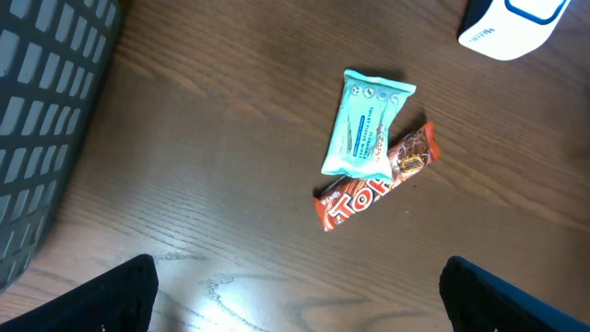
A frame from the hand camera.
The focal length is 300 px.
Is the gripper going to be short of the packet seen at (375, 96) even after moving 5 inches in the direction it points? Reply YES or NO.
YES

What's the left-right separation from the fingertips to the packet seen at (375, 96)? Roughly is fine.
Right by 9 centimetres

